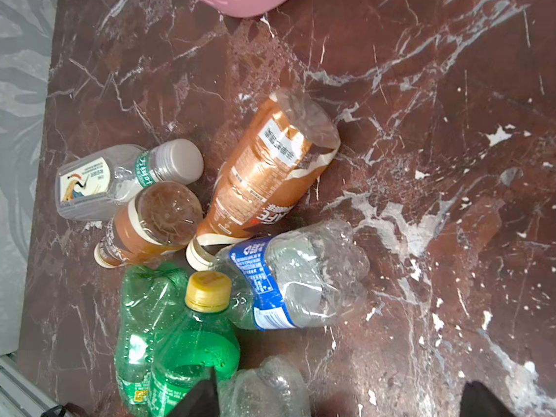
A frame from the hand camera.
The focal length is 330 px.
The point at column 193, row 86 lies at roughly 372 millimetres from the camera.
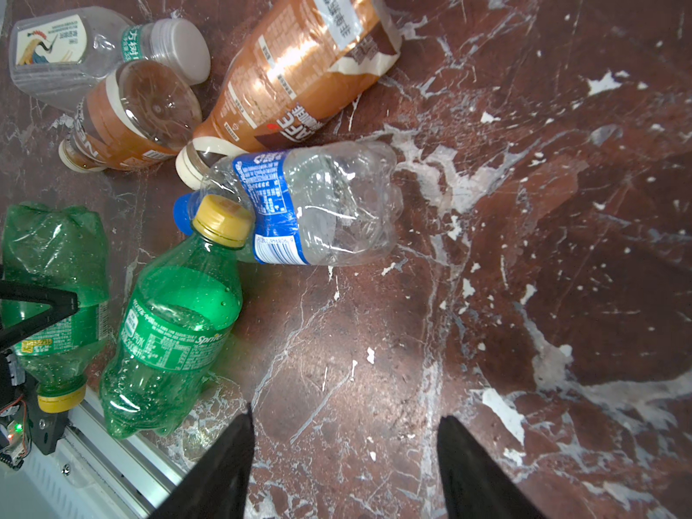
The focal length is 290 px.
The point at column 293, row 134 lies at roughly 175 millimetres from the camera.
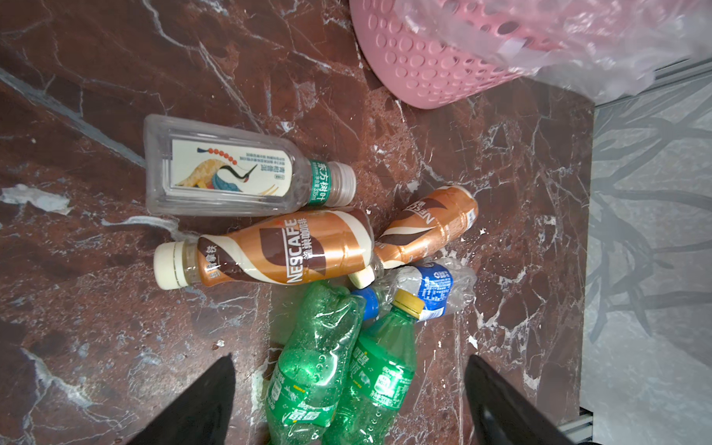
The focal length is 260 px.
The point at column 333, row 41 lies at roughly 287 millimetres from the camera.
